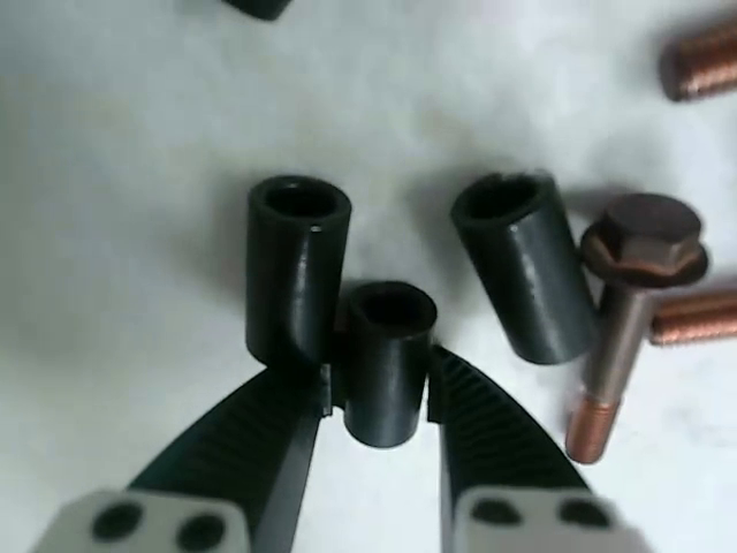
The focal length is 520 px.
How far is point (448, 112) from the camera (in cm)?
8.8
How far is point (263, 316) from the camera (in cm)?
9.8
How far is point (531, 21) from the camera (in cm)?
7.9
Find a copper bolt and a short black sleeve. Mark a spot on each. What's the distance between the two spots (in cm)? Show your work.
Copper bolt: pixel (628, 304), depth ≈ 10.0 cm
Short black sleeve: pixel (390, 363), depth ≈ 10.6 cm
Offset across the image ≈ 4.7 cm
Depth offset = 10.6 − 10.0 = 0.6 cm
Straight-line distance = √(offset across the image² + depth offset²) = √(4.7² + 0.6²) = 4.7 cm
